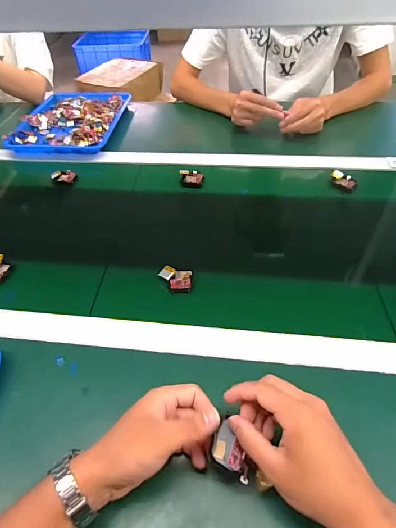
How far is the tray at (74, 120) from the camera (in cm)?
94.9
